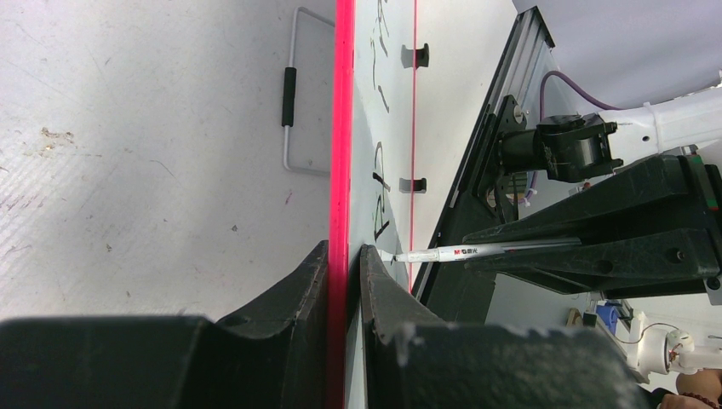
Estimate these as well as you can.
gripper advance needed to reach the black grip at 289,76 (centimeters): 22
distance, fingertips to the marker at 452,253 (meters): 0.12
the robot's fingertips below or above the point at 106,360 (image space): above
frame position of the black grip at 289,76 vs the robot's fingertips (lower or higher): higher
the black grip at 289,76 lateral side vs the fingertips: left
